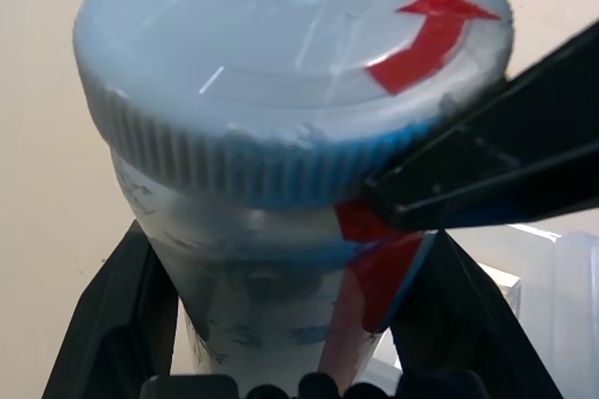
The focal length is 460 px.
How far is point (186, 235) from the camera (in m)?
0.071
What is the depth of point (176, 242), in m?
0.074
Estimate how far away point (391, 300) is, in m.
0.087
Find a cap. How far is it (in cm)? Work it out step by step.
Pixel: (262, 60)
Edges: (78, 64), (506, 64)
Size in pixels = 506 - 78 = 428 px
Real size: about 5.6 cm
Distance = focal length * real size / size in pixels = 460 * 5.6 / 428 = 6.0 cm
